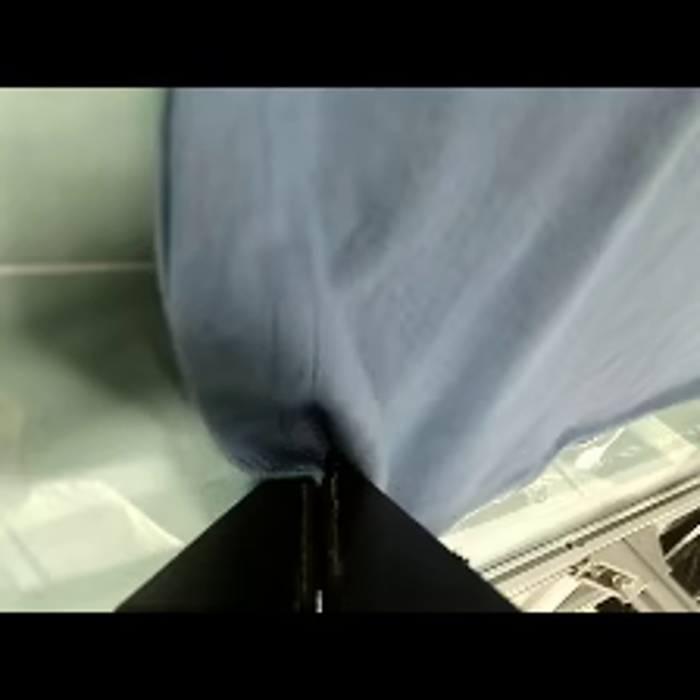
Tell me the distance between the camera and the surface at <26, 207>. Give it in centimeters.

9.2

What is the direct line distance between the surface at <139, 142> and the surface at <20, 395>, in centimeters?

4.5

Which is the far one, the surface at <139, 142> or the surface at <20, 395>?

surface at <20, 395>

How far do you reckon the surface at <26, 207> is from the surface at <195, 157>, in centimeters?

2.2

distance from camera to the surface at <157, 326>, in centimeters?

11.7

